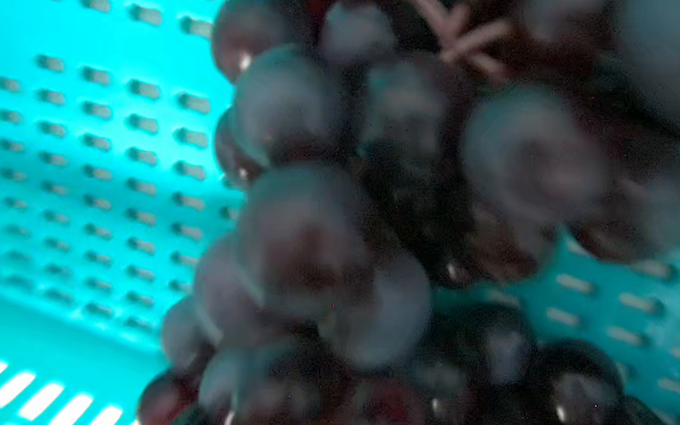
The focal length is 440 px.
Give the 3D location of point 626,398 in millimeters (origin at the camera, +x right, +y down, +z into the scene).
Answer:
(61, 37, 91)

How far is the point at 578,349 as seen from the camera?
3.64 inches

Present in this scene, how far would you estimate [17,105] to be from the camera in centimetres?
14.1

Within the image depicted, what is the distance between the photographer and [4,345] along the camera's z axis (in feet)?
0.529

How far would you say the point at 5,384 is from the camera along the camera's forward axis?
15.3 centimetres

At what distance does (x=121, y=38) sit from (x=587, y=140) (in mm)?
120

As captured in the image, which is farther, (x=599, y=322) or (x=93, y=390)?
(x=93, y=390)

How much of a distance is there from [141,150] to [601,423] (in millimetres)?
130

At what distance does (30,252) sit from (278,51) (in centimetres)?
13.4

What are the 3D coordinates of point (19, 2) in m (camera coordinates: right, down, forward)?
(-0.087, -0.055, 0.128)

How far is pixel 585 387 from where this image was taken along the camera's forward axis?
0.283 ft

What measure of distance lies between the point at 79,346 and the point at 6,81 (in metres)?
0.081

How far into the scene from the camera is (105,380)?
154 millimetres

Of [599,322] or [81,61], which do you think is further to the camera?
[81,61]

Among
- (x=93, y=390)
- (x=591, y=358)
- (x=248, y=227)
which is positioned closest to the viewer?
(x=248, y=227)

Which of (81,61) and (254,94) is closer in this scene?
(254,94)

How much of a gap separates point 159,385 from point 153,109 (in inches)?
2.61

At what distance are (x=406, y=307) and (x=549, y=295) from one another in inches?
2.21

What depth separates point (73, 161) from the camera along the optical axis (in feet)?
0.464

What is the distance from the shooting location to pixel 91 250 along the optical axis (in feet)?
0.498

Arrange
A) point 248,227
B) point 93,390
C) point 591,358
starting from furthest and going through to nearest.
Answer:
point 93,390
point 591,358
point 248,227

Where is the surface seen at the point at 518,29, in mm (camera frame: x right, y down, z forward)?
(26, -25, 60)

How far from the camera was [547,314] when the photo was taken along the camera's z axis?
109 millimetres
